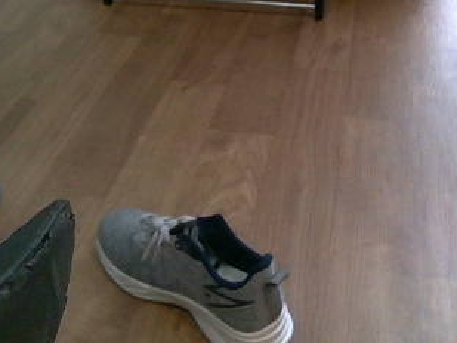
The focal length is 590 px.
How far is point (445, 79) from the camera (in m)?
1.109
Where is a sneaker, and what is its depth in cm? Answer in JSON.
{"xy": [194, 280], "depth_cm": 60.5}
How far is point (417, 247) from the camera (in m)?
0.755
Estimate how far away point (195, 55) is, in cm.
118.2
